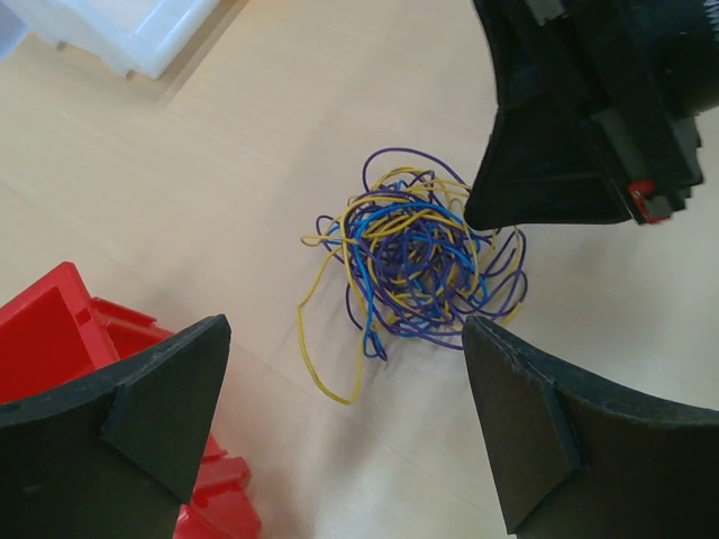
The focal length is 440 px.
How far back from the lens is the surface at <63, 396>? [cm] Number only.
8.1

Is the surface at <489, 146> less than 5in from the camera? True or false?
false

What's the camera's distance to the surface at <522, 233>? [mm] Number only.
265

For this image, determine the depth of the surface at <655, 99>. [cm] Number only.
11.6

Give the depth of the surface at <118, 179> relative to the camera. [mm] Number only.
332

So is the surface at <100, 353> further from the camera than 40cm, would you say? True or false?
false

